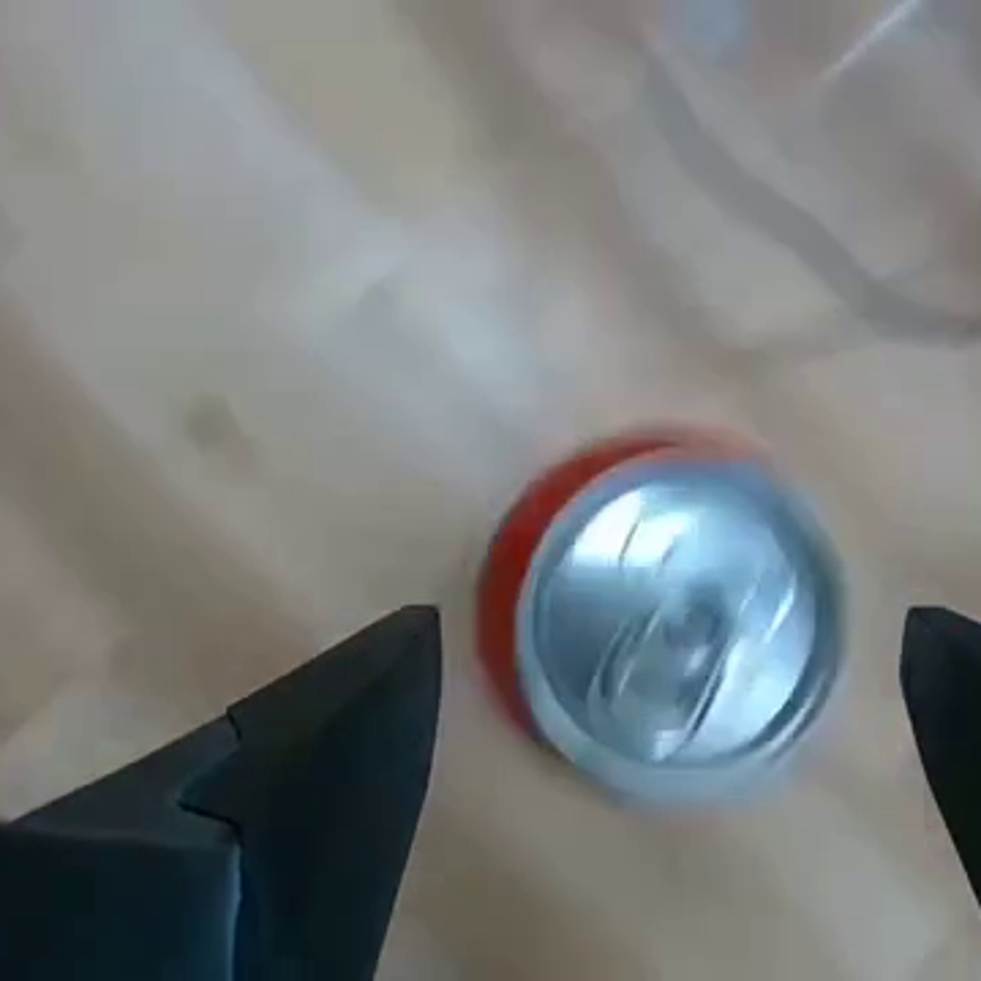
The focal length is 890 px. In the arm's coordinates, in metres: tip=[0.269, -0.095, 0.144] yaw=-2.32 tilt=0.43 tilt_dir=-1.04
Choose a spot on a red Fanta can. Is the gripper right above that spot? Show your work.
Red Fanta can: at (663, 619)
Spot straight below the gripper: (575, 597)
Offset right in the image ≈ 0.022 m
Offset up in the image ≈ -0.006 m
Image right, in the arm's axes = (cos(yaw), sin(yaw)) = (cos(-2.32), sin(-2.32)) = (-0.681, -0.732)
Image up, in the arm's axes = (-sin(yaw), cos(yaw)) = (0.732, -0.681)
Move = offset right × image right + offset up × image up = 0.022 × (-0.681, -0.732) + (-0.006) × (0.732, -0.681) = (-0.019, -0.012) m
New position = tip + move = (0.269, -0.095) + (-0.019, -0.012) = (0.250, -0.107) m
Distance to move = √((-0.019)² + (-0.012)²) = 0.022 m
Lined up (within 0.02 m)? 0.022 ≥ 0.02, so no
